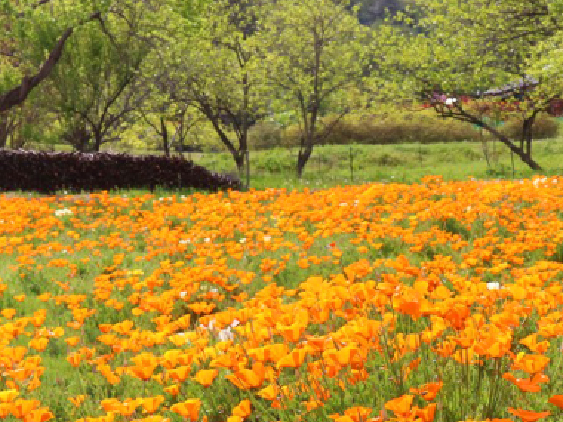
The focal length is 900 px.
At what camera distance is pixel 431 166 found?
28.4m

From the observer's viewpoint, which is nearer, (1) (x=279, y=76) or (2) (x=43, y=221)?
(2) (x=43, y=221)

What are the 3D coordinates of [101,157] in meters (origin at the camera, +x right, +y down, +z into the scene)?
(-3.50, -1.10, 19.00)

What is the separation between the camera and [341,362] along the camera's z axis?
11.2 feet

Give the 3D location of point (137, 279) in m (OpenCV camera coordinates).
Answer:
(-1.06, 0.51, 7.23)

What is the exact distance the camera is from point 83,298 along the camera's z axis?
21.9 ft

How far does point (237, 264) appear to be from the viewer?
795cm

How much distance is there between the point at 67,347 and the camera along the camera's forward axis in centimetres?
644

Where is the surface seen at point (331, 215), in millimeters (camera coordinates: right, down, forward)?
(535, 44, 9453)

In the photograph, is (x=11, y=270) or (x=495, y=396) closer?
(x=495, y=396)

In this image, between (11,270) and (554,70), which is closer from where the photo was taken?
(11,270)

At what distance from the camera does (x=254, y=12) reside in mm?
31578

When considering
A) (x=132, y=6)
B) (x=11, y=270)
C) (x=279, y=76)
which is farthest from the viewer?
(x=279, y=76)

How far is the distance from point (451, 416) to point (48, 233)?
7454mm

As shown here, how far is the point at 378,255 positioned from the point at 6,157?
12922mm

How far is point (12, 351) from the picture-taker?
410cm

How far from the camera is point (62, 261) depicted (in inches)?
345

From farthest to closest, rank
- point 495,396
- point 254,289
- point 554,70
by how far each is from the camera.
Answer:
point 554,70, point 254,289, point 495,396

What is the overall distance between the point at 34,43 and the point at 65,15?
4205 mm

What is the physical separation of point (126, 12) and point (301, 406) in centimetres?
1994

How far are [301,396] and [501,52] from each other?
60.7 feet

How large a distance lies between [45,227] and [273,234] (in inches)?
113

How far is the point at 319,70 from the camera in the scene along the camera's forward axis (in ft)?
88.9
